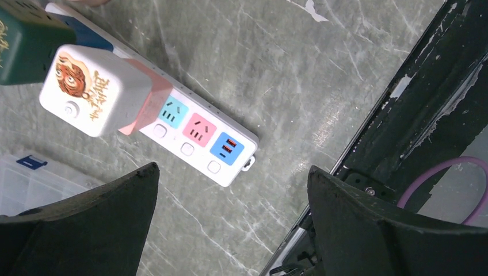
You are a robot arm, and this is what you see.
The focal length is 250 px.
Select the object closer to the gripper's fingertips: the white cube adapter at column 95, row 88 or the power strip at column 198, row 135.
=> the white cube adapter
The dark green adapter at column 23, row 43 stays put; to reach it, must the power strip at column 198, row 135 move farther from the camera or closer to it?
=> closer
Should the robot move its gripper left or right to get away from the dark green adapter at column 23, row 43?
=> right
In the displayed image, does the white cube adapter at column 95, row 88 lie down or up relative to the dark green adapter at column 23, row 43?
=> down
